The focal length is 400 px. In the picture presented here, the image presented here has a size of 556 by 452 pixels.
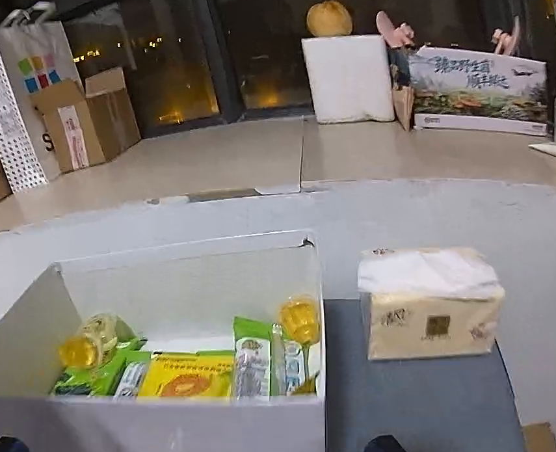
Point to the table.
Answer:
(414,447)

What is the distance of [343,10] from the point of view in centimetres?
74.8

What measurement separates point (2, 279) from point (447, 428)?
68.7cm

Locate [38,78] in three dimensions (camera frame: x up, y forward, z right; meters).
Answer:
(0.387, 0.785, -0.528)

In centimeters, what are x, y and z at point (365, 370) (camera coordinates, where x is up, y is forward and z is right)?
(-13.1, 35.6, 8.6)

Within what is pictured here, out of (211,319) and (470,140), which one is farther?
(470,140)

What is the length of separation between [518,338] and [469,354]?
0.244 metres

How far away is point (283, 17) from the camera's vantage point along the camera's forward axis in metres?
0.885

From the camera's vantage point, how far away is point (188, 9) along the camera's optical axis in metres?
0.886

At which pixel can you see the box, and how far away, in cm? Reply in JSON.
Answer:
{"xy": [174, 447], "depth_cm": 20.8}

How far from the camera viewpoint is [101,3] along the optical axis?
868mm

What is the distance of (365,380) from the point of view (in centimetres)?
34.4

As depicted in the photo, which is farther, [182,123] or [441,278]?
[182,123]

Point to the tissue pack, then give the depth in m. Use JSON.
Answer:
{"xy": [428, 302], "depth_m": 0.331}

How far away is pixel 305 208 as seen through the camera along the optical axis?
48.1cm

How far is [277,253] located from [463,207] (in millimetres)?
249

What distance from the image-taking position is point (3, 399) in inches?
7.94

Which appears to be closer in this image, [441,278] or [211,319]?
[441,278]

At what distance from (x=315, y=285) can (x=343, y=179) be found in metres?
0.151

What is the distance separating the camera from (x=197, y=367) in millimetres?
343
